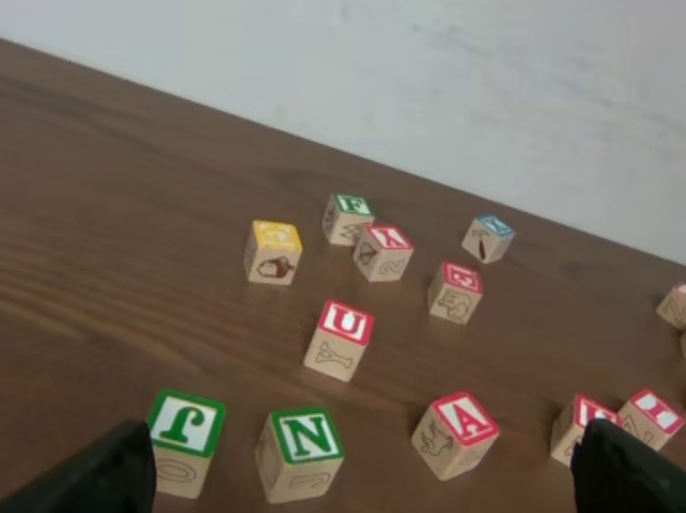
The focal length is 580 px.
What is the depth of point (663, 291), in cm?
59.5
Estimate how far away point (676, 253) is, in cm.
66.7
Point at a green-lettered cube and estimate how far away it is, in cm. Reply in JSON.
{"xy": [187, 417], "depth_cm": 25.1}
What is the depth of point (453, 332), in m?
0.42
